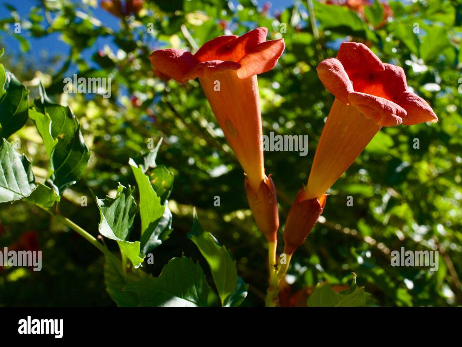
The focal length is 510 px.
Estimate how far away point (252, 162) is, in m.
0.187
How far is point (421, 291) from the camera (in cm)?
26.5
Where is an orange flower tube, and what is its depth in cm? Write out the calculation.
Location: (234, 105)
Edges: (214, 39), (274, 248)
Size in pixels = √((274 - 214)² + (248 - 39)²) = 217 px
True size ≈ 7.8 cm
Distance = focal length × true size / size in pixels = 510 × 7.8 / 217 = 18.3 cm
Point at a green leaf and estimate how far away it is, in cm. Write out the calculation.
Location: (64, 144)
Edges: (40, 84), (74, 183)
Size in pixels = √((74 - 40)² + (183 - 84)²) = 105 px
True size ≈ 3.9 cm
Distance = focal length × true size / size in pixels = 510 × 3.9 / 105 = 18.9 cm
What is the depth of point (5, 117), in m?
0.182
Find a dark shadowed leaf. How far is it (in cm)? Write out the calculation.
Location: (219, 266)
Edges: (195, 209), (239, 302)
Size in pixels = √((239 - 195)² + (302 - 209)²) = 103 px
True size ≈ 3.8 cm
Distance = focal length × true size / size in pixels = 510 × 3.8 / 103 = 18.8 cm
